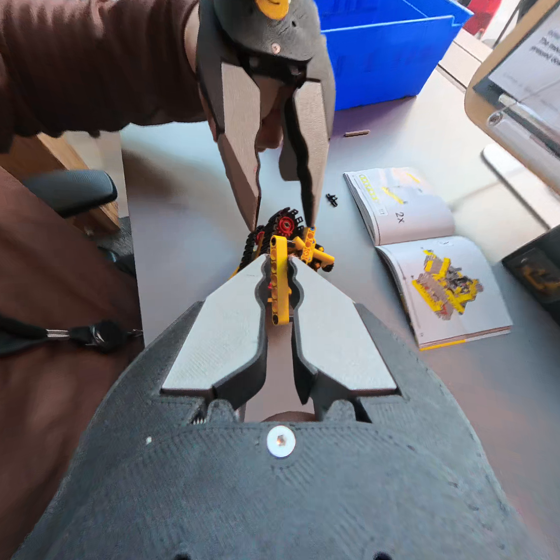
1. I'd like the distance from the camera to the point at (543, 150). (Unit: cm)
Around 24.0 cm.
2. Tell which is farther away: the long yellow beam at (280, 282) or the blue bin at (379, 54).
The blue bin.
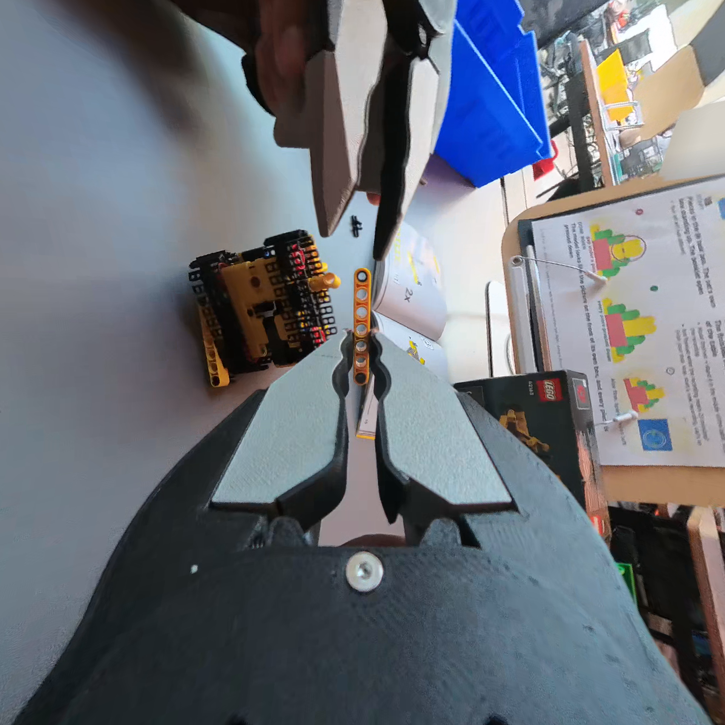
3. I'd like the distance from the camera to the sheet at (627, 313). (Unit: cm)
Around 32.6 cm.
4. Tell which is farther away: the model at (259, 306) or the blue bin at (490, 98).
The blue bin.
